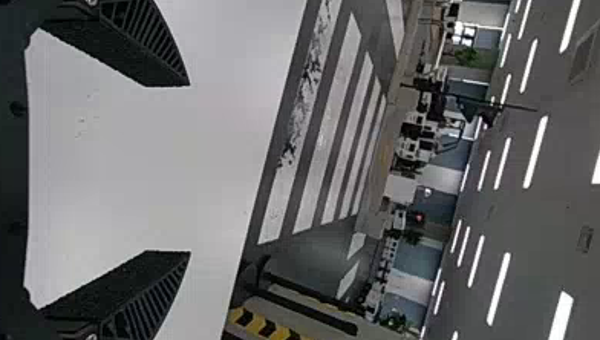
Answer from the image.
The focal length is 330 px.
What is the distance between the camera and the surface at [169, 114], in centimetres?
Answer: Somewhere near 40.9 cm.
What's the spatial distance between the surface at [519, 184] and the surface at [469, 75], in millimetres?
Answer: Just about 9173 mm.
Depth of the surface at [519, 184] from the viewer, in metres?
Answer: I'd say 5.993 m.
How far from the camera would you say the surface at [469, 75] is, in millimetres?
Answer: 13585 mm, roughly.
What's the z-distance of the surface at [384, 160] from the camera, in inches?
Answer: Around 290.2 in.
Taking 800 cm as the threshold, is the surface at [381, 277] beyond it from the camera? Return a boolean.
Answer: true
